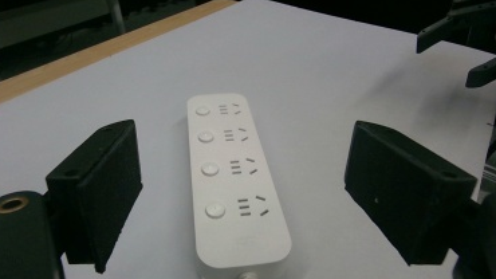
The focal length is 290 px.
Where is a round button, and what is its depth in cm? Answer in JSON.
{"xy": [215, 208], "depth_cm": 22.3}
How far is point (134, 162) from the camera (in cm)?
10.4
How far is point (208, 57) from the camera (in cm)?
48.7
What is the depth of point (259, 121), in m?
0.35
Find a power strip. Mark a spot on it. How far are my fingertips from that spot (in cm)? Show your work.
Where the fingertips would meet: pixel (235, 139), depth ≈ 10.8 cm
Power strip: pixel (243, 242), depth ≈ 20.4 cm
Forward = object depth − fingertip depth = 20.4 − 10.8 = 9.6 cm
Right of the fingertips ≈ 1.0 cm
Down from the fingertips ≈ 6.8 cm
Straight-line distance = √(forward² + right² + down²) = √(9.6² + 1.0² + 6.8²) = 11.8 cm
